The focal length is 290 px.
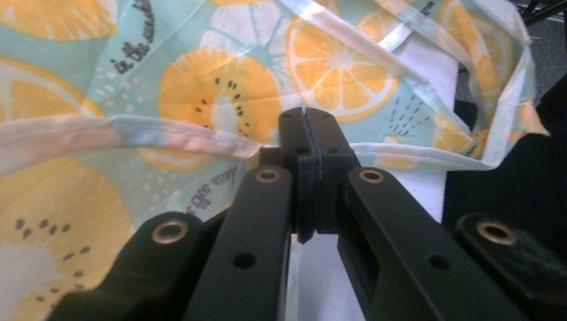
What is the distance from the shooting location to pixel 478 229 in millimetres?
61

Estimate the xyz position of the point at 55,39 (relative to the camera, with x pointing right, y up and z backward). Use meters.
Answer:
(-0.099, 0.053, -0.125)

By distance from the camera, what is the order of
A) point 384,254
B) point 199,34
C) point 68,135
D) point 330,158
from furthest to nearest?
point 199,34
point 68,135
point 330,158
point 384,254

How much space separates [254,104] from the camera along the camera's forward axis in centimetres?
13.2

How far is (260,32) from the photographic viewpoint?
0.138 metres

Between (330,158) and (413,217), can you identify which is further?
(330,158)

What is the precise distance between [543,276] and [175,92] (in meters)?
0.134

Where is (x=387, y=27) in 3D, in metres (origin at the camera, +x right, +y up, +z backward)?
(0.055, 0.071, -0.154)

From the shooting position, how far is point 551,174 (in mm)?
234

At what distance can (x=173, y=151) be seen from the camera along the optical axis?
0.120m

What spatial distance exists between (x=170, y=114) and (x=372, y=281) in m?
0.105

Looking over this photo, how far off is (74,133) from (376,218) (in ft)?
0.376

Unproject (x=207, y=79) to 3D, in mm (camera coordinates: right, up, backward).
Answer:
(-34, 37, -132)

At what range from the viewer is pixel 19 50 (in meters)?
0.121

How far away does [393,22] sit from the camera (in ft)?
0.513

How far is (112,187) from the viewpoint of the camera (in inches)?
4.43

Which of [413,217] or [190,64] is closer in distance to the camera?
[413,217]

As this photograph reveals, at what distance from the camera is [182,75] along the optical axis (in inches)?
5.18

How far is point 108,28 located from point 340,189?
0.421ft

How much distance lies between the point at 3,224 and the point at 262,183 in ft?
0.312

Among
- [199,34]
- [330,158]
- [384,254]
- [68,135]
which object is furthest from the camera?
[199,34]

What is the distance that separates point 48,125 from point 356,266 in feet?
0.398

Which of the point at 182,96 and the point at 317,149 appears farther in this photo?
the point at 182,96
